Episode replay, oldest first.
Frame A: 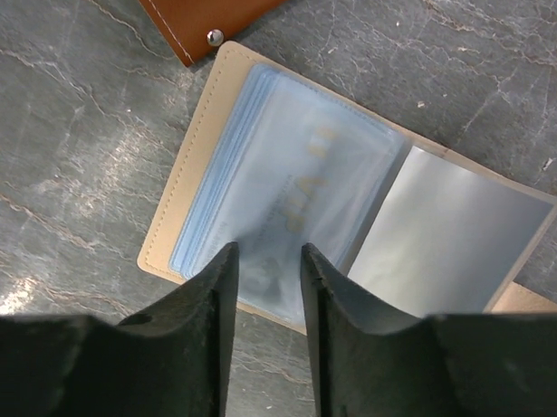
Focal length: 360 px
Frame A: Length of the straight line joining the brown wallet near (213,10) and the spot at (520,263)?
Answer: 0.171 m
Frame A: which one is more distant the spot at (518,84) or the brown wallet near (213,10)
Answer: The spot at (518,84)
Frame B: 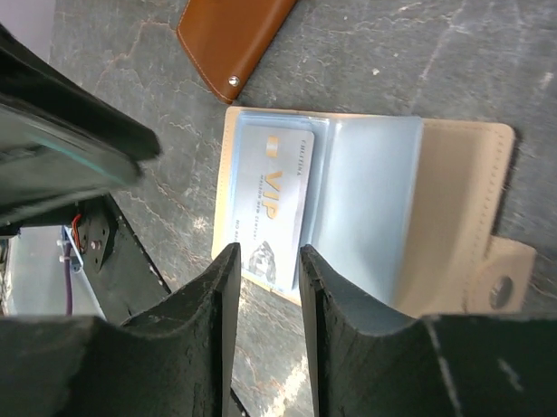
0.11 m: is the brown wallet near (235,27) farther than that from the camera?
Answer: Yes
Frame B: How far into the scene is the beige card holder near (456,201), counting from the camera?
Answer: 0.138 m
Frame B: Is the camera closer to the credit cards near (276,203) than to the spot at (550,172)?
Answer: No
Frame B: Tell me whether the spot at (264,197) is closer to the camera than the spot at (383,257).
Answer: No
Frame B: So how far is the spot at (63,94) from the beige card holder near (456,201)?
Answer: 0.167 m
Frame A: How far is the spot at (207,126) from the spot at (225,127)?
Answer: 0.007 m
